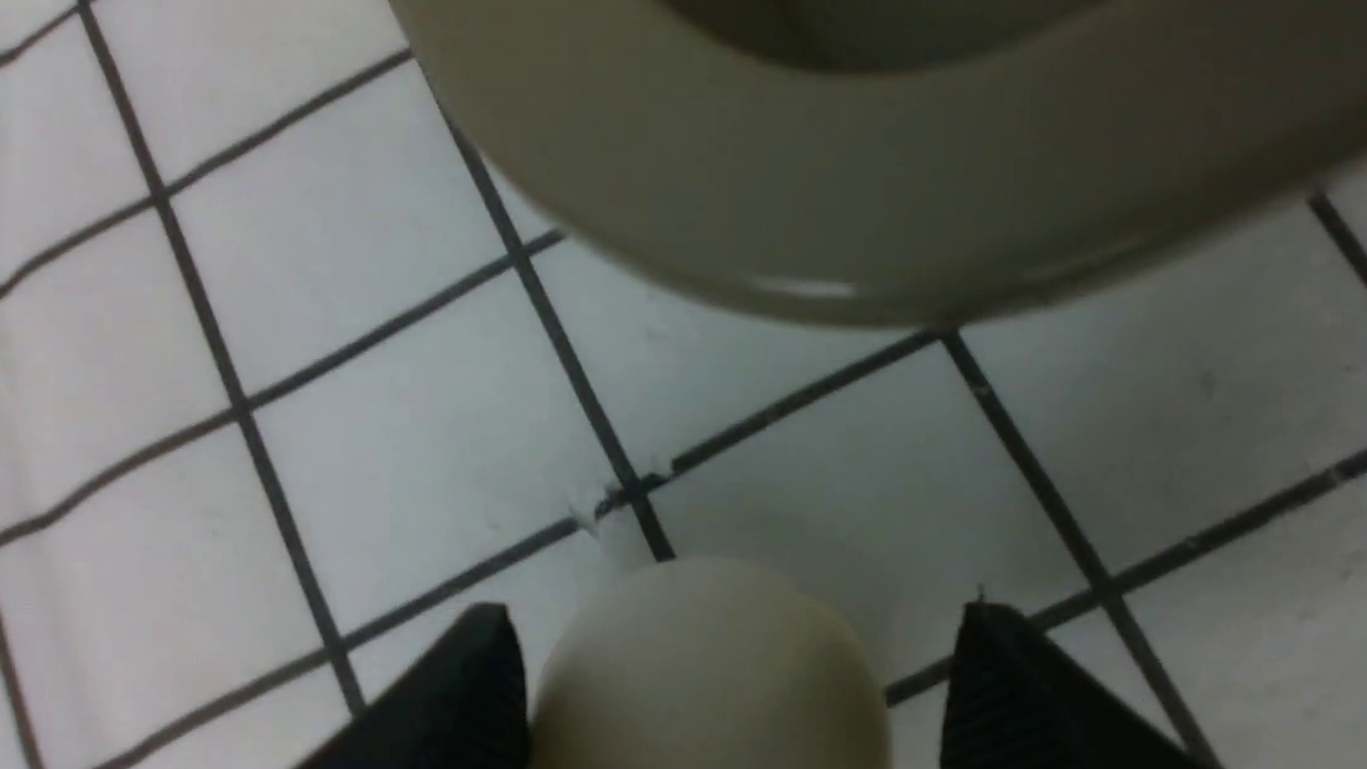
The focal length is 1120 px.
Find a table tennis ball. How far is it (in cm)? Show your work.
Position in the image: (710, 726)
Edge pixels: (539, 699), (882, 699)
Span in the image = 882 - 539 = 343 px
Actual span ≈ 3.6 cm
Depth = focal length × actual span / span in the image = 1120 × 3.6 / 343 = 11.8 cm
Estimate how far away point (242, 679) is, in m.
0.16
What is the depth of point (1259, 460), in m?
0.14
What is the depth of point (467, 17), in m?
0.07
